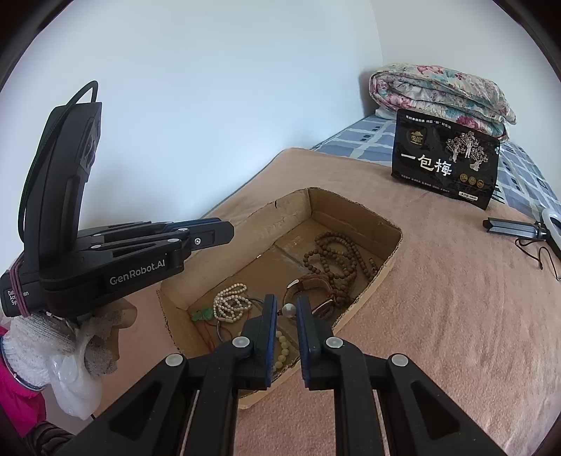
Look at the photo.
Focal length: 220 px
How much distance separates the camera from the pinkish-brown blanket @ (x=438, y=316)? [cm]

about 19.5 cm

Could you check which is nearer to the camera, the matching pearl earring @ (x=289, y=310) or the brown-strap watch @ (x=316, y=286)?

the matching pearl earring

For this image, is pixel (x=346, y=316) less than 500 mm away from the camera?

yep

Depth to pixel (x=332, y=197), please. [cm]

about 29.3 cm

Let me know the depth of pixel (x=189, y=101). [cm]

about 31.8 cm

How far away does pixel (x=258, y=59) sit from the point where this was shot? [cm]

about 37.8 cm

